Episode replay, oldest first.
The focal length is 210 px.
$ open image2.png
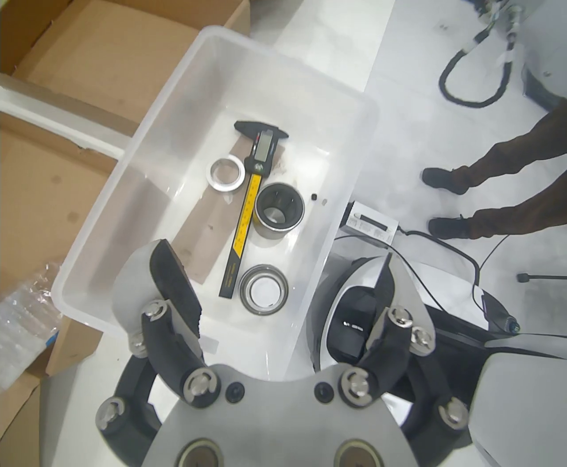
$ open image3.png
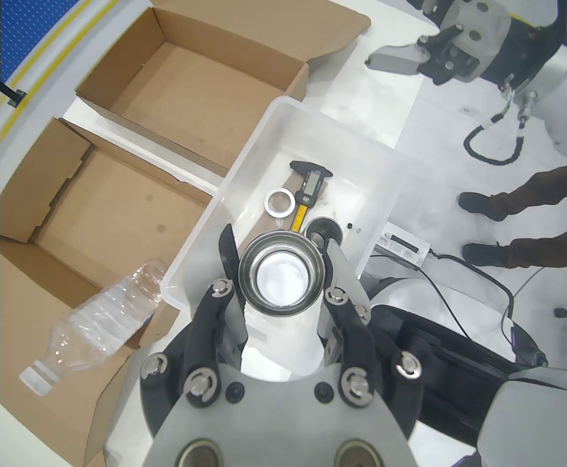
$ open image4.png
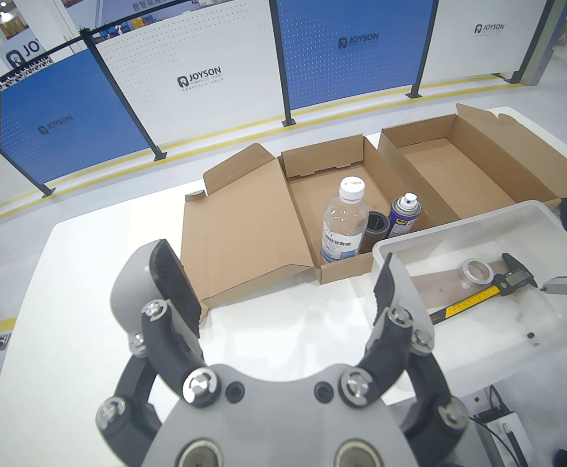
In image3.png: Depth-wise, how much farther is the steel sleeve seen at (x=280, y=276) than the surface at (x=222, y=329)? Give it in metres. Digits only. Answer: 0.028
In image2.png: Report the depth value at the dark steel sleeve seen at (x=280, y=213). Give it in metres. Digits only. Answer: 0.282
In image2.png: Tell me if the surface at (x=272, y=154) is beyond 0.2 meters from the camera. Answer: Yes
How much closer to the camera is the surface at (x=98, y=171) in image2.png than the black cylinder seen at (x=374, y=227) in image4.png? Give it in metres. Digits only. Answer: 0.121
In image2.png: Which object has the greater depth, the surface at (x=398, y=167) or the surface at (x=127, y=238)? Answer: surface at (x=398, y=167)
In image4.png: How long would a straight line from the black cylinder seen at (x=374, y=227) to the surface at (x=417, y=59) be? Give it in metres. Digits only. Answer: 2.790
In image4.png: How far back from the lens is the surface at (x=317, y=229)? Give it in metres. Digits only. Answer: 0.453
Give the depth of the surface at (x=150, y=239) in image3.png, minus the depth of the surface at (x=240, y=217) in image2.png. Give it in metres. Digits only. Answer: 0.072
